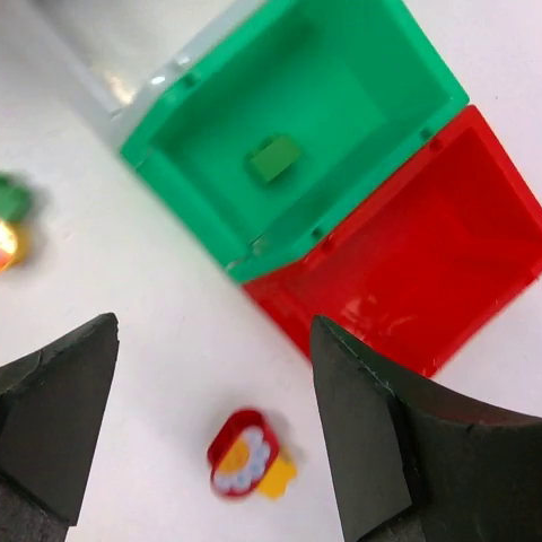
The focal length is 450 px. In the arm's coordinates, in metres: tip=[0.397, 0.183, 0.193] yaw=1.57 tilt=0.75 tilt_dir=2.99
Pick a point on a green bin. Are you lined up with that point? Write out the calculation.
Green bin: pixel (198, 148)
Where the gripper would land if lowered straight down: (189, 260)
Gap right in the picture ≈ 0.007 m
Gap up in the picture ≈ 0.083 m
Picture right, in the arm's axes = (cos(yaw), sin(yaw)) = (cos(1.57), sin(1.57)) = (0.001, 1.000)
Picture up, in the arm's axes = (-sin(yaw), cos(yaw)) = (-1.000, 0.001)
Move = gap right · picture right + gap up · picture up = 0.007 · (0.001, 1.000) + 0.083 · (-1.000, 0.001) = (-0.083, 0.007) m
Target = tip + move = (0.397, 0.183) + (-0.083, 0.007) = (0.314, 0.190) m
Distance to move = √((-0.083)² + 0.007²) = 0.083 m
Lined up (within 0.02 m)? 0.083 ≥ 0.02, so no
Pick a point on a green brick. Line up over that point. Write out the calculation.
Green brick: pixel (274, 156)
Where the gripper would land if lowered straight down: (189, 260)
Gap right in the picture ≈ 0.057 m
Gap up in the picture ≈ 0.074 m
Picture right, in the arm's axes = (cos(yaw), sin(yaw)) = (cos(1.57), sin(1.57)) = (0.001, 1.000)
Picture up, in the arm's axes = (-sin(yaw), cos(yaw)) = (-1.000, 0.001)
Move = gap right · picture right + gap up · picture up = 0.057 · (0.001, 1.000) + 0.074 · (-1.000, 0.001) = (-0.074, 0.057) m
Target = tip + move = (0.397, 0.183) + (-0.074, 0.057) = (0.323, 0.240) m
Distance to move = √((-0.074)² + 0.057²) = 0.093 m
Already lined up (within 0.02 m)? 0.093 ≥ 0.02, so no
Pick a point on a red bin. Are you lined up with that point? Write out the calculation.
Red bin: pixel (422, 250)
Where the gripper would land if lowered straight down: (189, 260)
Gap right in the picture ≈ 0.187 m
Gap up in the picture ≈ 0.007 m
Picture right, in the arm's axes = (cos(yaw), sin(yaw)) = (cos(1.57), sin(1.57)) = (0.001, 1.000)
Picture up, in the arm's axes = (-sin(yaw), cos(yaw)) = (-1.000, 0.001)
Move = gap right · picture right + gap up · picture up = 0.187 · (0.001, 1.000) + 0.007 · (-1.000, 0.001) = (-0.007, 0.187) m
Target = tip + move = (0.397, 0.183) + (-0.007, 0.187) = (0.390, 0.370) m
Distance to move = √((-0.007)² + 0.187²) = 0.187 m
Lined up (within 0.02 m)? 0.187 ≥ 0.02, so no
